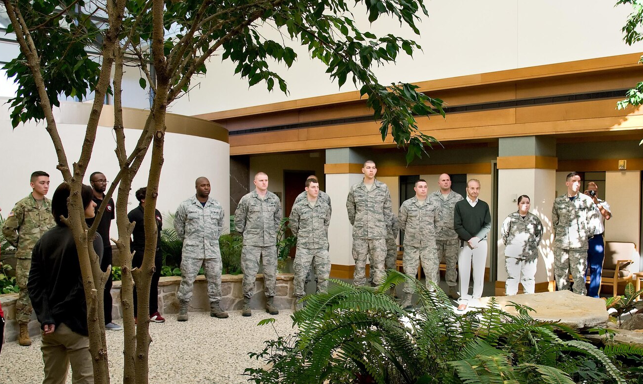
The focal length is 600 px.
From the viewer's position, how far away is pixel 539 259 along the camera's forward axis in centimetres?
815

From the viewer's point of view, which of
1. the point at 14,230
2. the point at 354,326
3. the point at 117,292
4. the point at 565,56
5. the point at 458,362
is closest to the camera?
the point at 458,362

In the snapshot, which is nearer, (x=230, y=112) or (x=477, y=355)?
(x=477, y=355)

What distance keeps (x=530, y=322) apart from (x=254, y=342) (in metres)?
4.17

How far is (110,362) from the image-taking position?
486cm

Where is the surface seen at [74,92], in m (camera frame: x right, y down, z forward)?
(-1.26, -0.51, 3.22)

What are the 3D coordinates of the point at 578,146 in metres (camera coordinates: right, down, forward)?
(4.14, -0.74, 9.45)

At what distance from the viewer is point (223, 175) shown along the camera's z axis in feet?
37.8

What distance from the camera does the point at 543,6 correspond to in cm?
829

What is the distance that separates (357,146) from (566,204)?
13.4 feet

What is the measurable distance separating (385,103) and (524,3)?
706cm

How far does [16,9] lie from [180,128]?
834 centimetres

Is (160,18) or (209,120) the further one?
(209,120)

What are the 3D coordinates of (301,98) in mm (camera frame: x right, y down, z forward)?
(-352, -1709, 11168)

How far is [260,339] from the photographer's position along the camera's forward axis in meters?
5.88

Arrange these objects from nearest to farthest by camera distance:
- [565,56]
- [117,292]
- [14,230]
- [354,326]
[354,326] < [14,230] < [117,292] < [565,56]

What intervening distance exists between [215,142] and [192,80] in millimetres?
3247

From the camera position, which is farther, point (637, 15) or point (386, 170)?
point (386, 170)

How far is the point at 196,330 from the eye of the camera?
20.8ft

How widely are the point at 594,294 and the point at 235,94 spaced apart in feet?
28.5

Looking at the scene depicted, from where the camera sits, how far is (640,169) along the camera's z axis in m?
8.79

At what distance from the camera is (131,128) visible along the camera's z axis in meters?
9.96

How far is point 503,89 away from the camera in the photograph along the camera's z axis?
8386 mm
